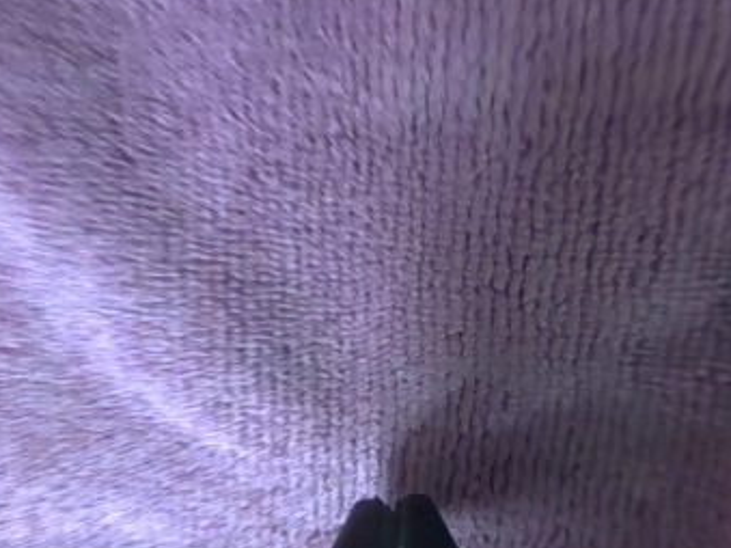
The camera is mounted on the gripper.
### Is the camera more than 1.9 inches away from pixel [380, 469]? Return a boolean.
true

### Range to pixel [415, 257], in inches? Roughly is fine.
roughly 4 inches

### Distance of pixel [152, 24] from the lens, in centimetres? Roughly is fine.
roughly 9 centimetres

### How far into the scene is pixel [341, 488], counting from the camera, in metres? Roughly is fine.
roughly 0.10 metres

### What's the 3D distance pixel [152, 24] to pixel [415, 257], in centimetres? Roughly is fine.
roughly 4 centimetres

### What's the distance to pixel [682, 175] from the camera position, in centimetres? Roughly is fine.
roughly 8 centimetres

